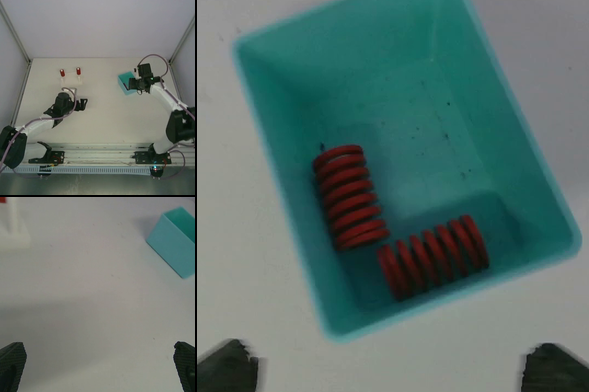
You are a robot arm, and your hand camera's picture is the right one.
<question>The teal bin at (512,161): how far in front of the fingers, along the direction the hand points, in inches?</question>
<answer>Roughly 4.7 inches</answer>
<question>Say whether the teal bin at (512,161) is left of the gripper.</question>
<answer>No</answer>
